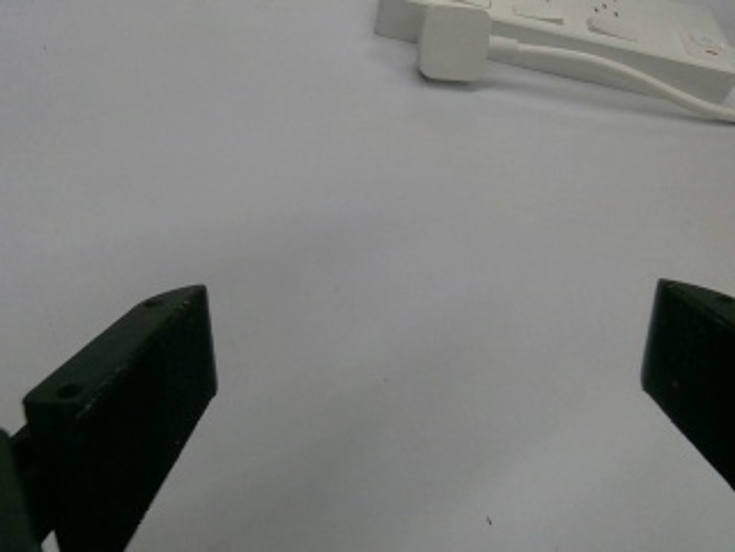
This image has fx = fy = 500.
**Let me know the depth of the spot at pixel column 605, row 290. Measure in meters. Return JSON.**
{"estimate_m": 0.198}

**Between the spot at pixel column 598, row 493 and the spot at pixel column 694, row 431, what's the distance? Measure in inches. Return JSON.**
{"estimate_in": 3.1}

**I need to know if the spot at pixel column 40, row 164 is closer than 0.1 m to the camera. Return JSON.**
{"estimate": false}

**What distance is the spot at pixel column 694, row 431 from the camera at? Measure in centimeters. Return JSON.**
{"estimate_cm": 8.2}

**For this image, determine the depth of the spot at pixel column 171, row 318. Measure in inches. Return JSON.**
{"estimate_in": 3.3}

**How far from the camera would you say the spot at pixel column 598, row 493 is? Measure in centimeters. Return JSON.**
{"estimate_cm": 14.8}

